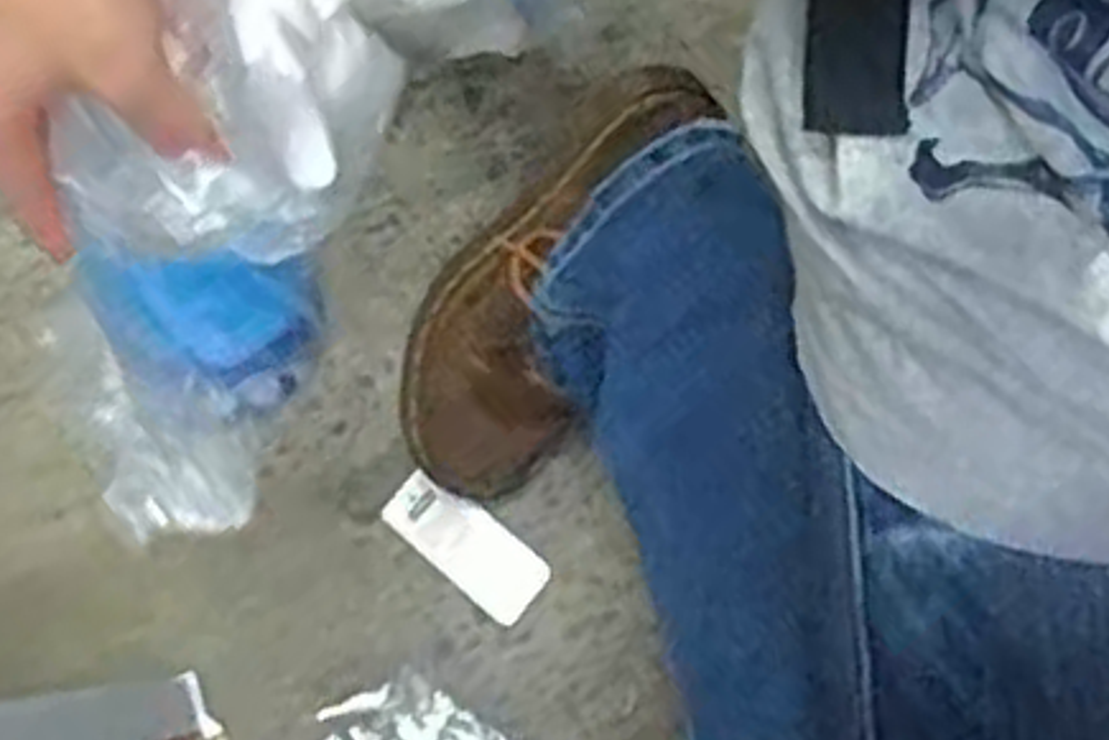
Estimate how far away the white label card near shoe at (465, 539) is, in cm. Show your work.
Opposite edges: (400, 485), (532, 604)
True size parallel to the image plane ≈ 9.5 cm
Size in pixels = √((532 − 400)² + (604 − 485)²) = 178 px
Focal length ≈ 1510 px
Depth = focal length × true size ÷ size in pixels = 1510 × 9.5 ÷ 178 = 80.6 cm
